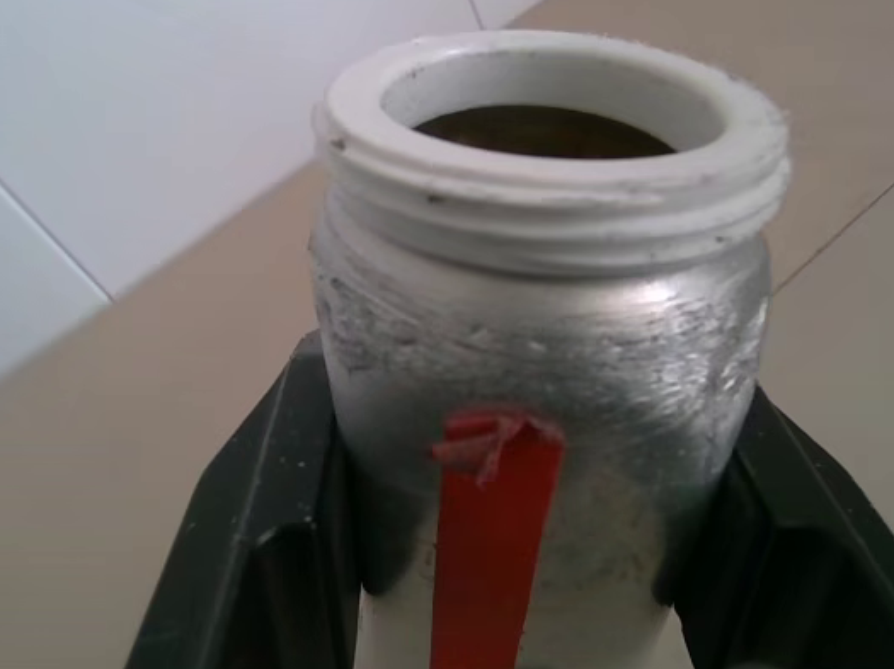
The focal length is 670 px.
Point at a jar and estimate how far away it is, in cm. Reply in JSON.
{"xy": [521, 256], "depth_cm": 5.1}
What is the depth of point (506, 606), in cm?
6.5
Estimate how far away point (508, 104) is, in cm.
6.9
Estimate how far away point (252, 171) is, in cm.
54.2
